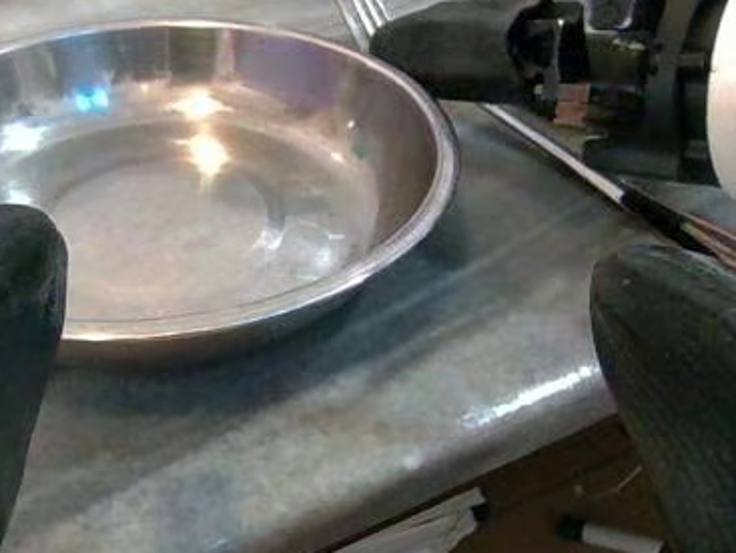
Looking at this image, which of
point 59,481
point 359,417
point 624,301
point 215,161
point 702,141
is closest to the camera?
point 624,301

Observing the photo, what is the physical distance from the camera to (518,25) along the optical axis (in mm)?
220

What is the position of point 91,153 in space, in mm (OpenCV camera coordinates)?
(-86, -38, 243)

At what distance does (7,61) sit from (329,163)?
0.106 metres

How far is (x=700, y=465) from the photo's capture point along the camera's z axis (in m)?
0.083

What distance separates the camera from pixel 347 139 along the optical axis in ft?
0.810

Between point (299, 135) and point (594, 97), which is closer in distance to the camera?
point (594, 97)

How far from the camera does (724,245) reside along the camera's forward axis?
0.772 feet

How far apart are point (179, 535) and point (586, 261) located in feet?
0.427

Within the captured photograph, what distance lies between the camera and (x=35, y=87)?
243 millimetres

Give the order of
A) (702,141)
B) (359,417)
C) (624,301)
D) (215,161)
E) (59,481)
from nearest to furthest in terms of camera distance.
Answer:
(624,301), (59,481), (359,417), (702,141), (215,161)

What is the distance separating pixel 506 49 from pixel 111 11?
21.4cm

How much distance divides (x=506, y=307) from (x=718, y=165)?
0.061 meters

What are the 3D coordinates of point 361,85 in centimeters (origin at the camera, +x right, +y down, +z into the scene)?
(-0.2, -5.9, 24.9)

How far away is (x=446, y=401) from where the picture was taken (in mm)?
187

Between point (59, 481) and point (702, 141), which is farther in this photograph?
point (702, 141)

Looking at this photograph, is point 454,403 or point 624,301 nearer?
point 624,301

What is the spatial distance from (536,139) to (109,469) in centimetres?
17.5

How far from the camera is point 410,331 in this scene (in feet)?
0.664

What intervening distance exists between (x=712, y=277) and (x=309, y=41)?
192 millimetres

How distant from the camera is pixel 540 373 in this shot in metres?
0.195

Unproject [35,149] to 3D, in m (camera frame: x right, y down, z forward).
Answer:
(-0.101, -0.039, 0.236)

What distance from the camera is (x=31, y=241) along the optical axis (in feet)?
0.283
